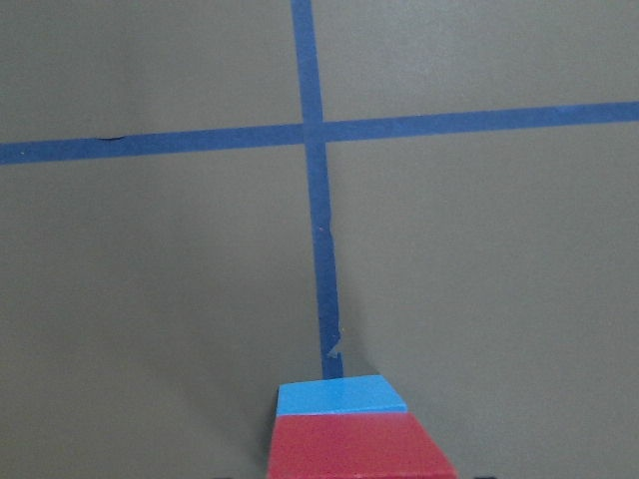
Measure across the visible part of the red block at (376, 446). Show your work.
True size ≈ 5.0 cm
Opposite edges: (272, 446), (436, 446)
Size in the image = 436 − 272 = 164 px
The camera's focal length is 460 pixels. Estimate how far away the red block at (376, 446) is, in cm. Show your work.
Distance = focal length × true size / size in the image = 460 × 5.0 / 164 = 14.0 cm
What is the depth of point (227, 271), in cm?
21.8
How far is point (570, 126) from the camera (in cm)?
22.9
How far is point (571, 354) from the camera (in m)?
0.224
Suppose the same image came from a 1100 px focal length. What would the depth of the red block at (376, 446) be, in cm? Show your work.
Distance = focal length × true size / size in the image = 1100 × 5.0 / 164 = 33.5 cm
